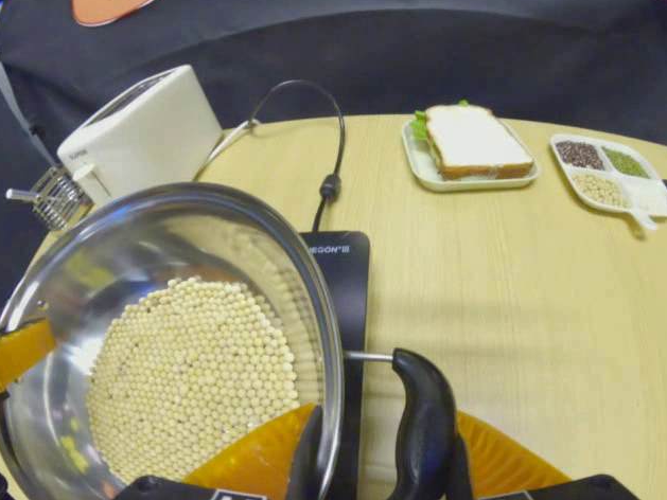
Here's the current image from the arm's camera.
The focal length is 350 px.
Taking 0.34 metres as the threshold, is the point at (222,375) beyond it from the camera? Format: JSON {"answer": false}
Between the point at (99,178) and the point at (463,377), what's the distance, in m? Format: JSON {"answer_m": 0.432}
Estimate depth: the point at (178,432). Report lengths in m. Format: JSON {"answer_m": 0.172}
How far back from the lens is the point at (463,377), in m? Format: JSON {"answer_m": 0.223}
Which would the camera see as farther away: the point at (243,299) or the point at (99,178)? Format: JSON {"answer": "point at (99,178)"}
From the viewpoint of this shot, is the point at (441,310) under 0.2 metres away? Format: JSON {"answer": false}
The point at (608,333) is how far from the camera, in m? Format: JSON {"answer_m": 0.214}
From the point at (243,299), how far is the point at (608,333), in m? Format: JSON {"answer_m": 0.299}
